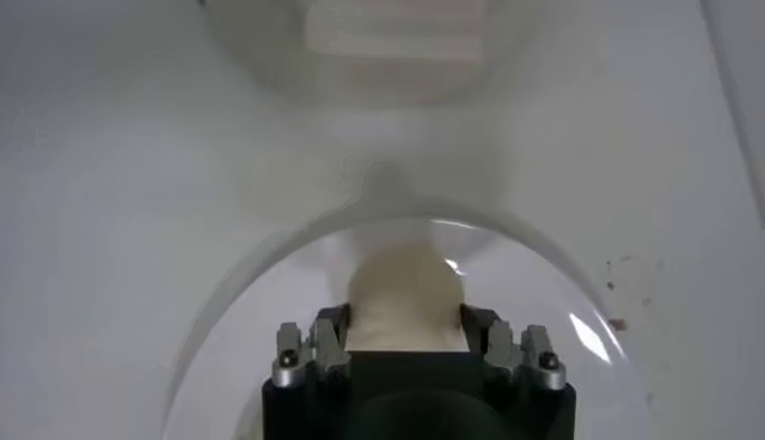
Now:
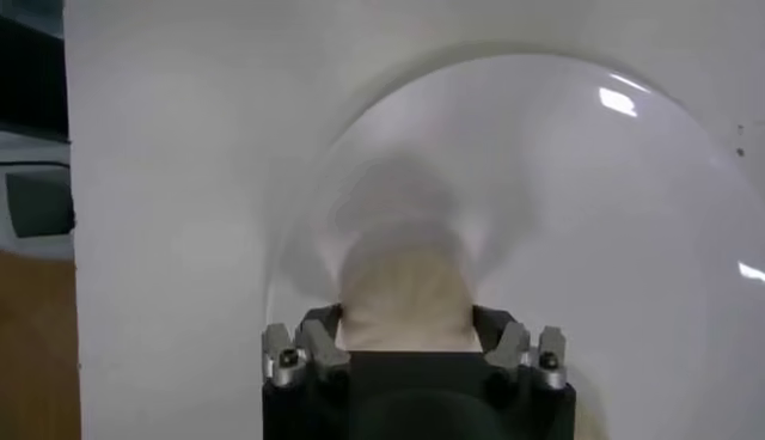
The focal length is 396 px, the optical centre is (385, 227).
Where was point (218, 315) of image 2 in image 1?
out of view
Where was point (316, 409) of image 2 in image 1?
on the gripper
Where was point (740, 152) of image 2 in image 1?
[610, 285]
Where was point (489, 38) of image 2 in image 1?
[388, 188]
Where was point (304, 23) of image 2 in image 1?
[217, 180]
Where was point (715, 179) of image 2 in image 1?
[589, 316]
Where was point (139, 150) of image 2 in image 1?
[49, 304]
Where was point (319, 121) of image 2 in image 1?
[228, 270]
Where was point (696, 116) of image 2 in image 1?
[574, 253]
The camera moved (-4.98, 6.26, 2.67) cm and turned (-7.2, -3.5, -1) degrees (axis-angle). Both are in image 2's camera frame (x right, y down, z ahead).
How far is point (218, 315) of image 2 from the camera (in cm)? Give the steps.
Match in image 1: out of view, so can't triangulate
Estimated depth ~ 24.5 cm
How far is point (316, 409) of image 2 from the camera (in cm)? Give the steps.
Match in image 1: it moves with the camera, so can't triangulate
Estimated depth ~ 13.3 cm
